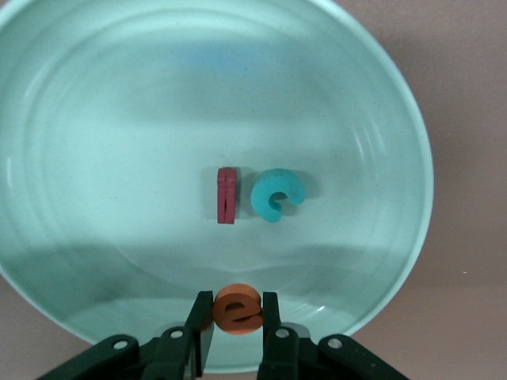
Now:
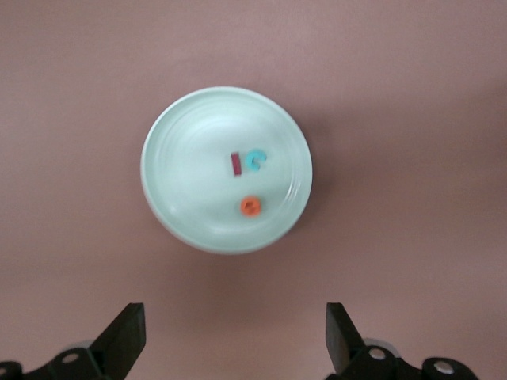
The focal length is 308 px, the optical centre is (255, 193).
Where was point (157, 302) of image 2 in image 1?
out of view
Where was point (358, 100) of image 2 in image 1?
out of view
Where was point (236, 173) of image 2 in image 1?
[224, 217]
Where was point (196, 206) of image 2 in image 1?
[117, 266]
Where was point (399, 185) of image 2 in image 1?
out of view
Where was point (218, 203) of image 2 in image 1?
[169, 269]
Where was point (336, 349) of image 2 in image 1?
on the gripper
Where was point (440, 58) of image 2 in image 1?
out of view
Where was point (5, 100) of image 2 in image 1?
out of view
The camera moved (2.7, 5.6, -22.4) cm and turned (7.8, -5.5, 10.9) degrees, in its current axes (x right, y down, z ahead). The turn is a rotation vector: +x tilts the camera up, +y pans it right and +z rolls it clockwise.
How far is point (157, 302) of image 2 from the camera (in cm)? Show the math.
Same point in image 1: out of view, so can't triangulate
Depth: about 44.2 cm
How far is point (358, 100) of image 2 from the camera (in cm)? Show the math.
Same point in image 1: out of view, so can't triangulate
Depth: about 34.8 cm
